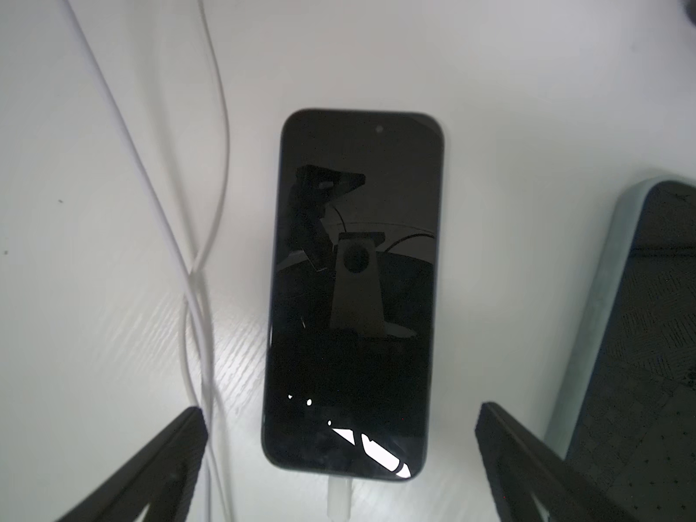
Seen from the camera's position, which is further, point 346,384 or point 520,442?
point 346,384

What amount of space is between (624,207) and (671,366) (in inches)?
2.54

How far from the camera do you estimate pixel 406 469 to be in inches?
5.07

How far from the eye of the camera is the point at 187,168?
142mm

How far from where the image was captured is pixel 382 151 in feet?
0.435

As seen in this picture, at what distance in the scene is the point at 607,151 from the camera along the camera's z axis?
0.138 m

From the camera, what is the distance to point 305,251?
0.132 m

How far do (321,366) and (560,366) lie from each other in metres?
0.107

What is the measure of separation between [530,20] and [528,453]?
0.172 meters

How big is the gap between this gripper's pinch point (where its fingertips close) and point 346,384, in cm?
3.4

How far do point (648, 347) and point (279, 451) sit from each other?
16.2 cm

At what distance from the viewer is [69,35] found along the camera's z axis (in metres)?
0.145

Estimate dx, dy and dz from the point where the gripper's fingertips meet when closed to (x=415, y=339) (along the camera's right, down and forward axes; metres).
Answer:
(0.032, -0.017, 0.035)

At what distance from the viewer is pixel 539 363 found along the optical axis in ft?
0.443

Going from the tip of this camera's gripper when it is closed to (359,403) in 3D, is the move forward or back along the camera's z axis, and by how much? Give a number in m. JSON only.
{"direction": "forward", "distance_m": 0.034}

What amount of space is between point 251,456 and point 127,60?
193 millimetres

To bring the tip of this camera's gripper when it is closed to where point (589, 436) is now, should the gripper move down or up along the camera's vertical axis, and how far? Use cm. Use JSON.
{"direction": "down", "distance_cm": 1.9}

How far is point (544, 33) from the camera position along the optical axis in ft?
0.463

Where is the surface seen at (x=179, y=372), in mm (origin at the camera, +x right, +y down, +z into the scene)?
(-81, 49, 138)

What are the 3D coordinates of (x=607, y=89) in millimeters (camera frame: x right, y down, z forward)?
(121, -75, 139)

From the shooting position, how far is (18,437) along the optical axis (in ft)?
0.454

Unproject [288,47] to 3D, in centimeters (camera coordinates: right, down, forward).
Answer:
(-3.0, -9.9, 14.3)

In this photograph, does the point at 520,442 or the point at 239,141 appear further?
the point at 239,141

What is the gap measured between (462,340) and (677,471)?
0.318 ft

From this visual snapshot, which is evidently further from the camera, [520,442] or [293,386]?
[293,386]
